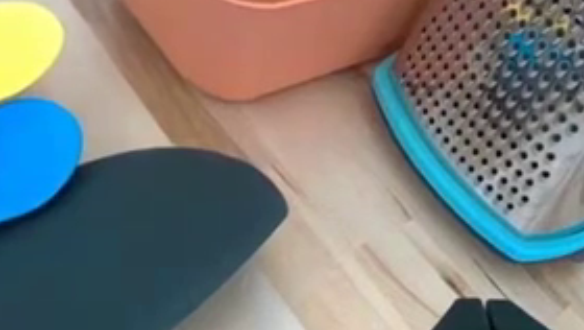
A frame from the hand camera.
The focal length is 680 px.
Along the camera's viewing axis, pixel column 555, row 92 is 287 millimeters out.
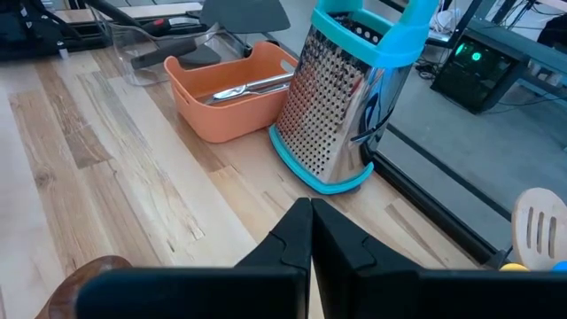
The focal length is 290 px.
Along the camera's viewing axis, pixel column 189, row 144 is 422 millimeters out.
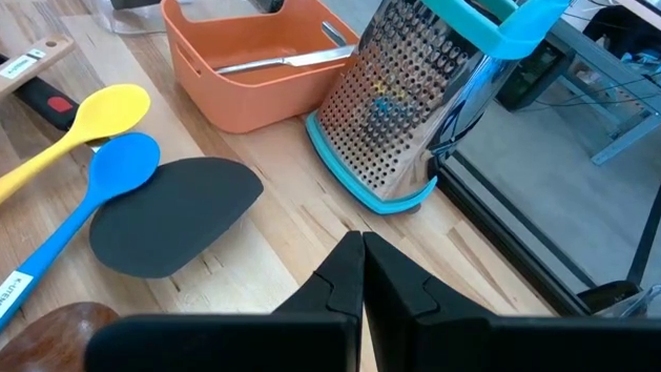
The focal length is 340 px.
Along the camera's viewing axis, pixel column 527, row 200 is 1977 millimeters out.
